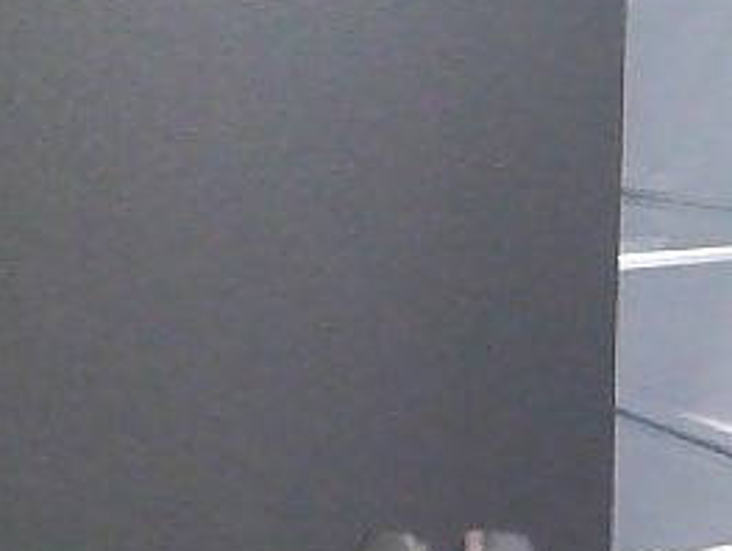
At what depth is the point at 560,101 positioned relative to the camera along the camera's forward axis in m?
0.78

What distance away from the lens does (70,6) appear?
66.3cm

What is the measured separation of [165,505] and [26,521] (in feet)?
0.23

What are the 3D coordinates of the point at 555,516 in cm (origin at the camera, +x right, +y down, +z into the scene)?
(11.5, 14.6, 82.8)

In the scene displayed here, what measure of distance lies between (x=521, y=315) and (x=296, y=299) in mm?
143

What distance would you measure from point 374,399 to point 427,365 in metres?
0.04

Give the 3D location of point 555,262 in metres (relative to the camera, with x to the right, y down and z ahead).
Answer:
(0.111, -0.007, 0.800)

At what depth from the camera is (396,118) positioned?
0.74 m

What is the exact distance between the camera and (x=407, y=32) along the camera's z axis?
74.1 cm

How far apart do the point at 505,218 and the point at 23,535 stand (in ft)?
1.01

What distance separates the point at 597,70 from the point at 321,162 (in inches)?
7.04

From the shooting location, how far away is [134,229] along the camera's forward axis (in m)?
0.69

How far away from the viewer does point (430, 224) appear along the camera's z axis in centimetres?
76.3

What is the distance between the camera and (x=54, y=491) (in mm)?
689

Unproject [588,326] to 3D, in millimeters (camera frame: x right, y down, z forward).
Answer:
(134, 31, 816)

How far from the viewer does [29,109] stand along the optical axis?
2.166ft

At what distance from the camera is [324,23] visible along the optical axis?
719mm

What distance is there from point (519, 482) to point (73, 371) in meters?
0.28
